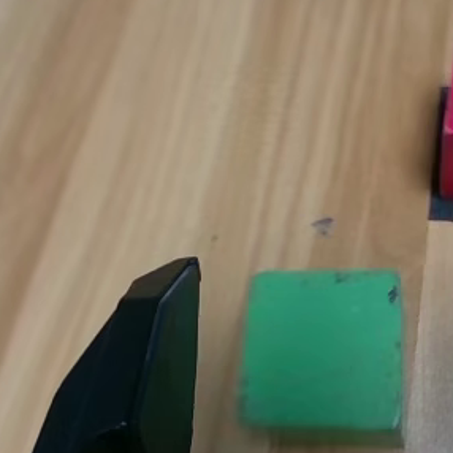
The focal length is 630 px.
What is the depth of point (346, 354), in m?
0.150
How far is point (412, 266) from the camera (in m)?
0.202
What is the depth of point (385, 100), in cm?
22.6
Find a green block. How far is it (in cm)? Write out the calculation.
Pixel: (322, 346)
Opposite edges: (244, 355), (401, 355)
Size in pixels = 401 - 244 = 157 px
Real size ~ 3.8 cm
Depth = focal length * real size / size in pixels = 630 * 3.8 / 157 = 15.2 cm
